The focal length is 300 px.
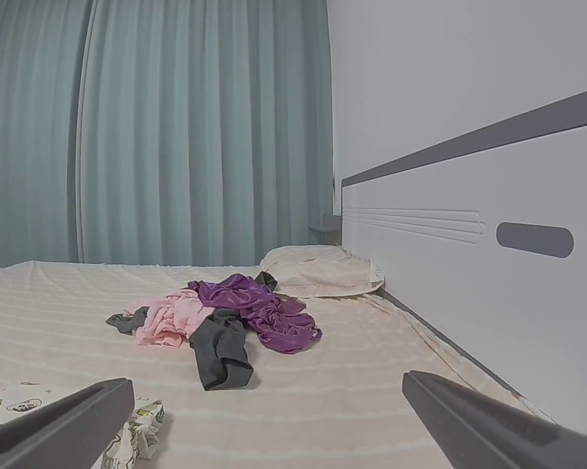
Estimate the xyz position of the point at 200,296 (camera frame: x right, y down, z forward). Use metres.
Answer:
(-0.231, 0.158, 0.716)

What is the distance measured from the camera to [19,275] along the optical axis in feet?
3.679

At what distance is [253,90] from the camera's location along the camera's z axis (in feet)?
5.949

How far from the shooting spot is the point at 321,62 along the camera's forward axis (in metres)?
1.831

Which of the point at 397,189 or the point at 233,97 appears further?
the point at 233,97

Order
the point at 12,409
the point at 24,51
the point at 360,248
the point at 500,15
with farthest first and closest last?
the point at 24,51 → the point at 360,248 → the point at 500,15 → the point at 12,409

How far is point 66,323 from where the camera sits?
0.675 m

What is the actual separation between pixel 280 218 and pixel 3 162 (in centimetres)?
220.3

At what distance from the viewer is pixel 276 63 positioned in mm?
1822

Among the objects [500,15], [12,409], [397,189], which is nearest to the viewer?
[12,409]

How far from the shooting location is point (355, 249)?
134.1cm

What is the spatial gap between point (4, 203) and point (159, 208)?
1338 mm

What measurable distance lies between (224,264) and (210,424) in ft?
4.987

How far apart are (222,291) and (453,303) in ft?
1.784

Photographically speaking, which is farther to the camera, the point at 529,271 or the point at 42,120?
the point at 42,120

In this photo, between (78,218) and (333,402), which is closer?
(333,402)

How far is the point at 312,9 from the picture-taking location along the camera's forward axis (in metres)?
1.792

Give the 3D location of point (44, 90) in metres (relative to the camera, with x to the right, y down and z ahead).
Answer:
(-1.811, -1.081, 1.606)

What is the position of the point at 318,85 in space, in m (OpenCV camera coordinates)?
(0.179, -0.983, 1.844)

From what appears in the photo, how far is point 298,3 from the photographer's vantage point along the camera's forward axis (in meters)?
1.778

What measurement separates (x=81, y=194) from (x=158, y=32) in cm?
125.5

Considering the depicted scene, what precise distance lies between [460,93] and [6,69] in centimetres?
302.7

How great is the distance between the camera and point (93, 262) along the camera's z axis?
1.761 m
